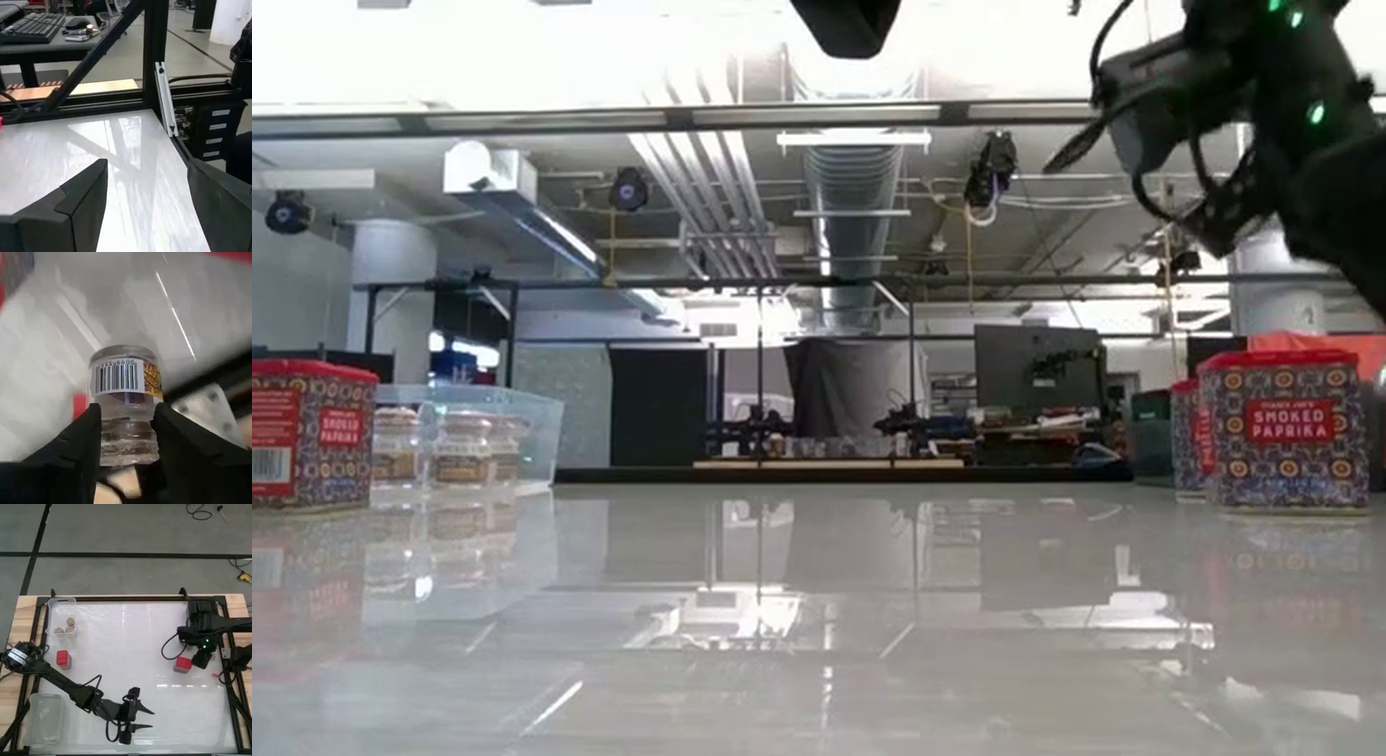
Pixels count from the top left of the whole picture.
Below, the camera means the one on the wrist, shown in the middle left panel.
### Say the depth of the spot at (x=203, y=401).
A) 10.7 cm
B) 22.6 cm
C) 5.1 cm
B)

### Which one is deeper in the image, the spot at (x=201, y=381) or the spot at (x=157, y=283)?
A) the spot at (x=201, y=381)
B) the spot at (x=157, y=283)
A)

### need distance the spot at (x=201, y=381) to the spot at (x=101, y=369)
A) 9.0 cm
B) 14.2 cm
B)

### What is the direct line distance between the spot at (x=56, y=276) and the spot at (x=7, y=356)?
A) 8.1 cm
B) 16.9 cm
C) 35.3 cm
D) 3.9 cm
A)

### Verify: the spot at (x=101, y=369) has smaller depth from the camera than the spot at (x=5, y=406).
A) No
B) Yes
B)

